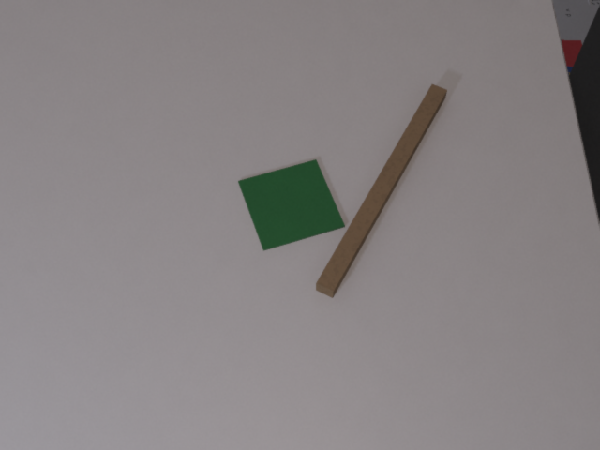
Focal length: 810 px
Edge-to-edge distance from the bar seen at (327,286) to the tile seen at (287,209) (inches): 0.2 inches
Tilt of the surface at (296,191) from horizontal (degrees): 0°
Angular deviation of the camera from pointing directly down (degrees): 31°
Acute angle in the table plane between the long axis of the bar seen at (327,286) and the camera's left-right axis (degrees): 62°
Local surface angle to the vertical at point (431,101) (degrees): 90°
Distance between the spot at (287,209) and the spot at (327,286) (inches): 3.0 inches
